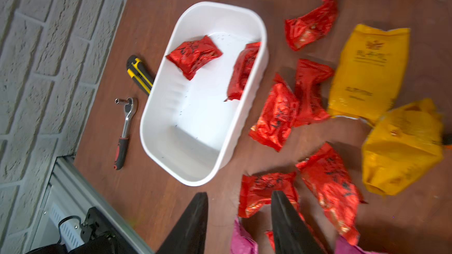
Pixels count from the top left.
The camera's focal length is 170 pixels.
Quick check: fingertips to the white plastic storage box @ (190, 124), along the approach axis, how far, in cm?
Approximately 21.5 cm.
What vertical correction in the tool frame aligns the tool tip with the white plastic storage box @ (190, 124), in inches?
Down by 3.6 in.
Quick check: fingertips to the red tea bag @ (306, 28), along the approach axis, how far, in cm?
Approximately 20.2 cm.
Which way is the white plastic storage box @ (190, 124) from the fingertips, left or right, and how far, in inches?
Left by 3.8 in.
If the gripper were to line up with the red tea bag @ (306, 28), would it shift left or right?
Right.
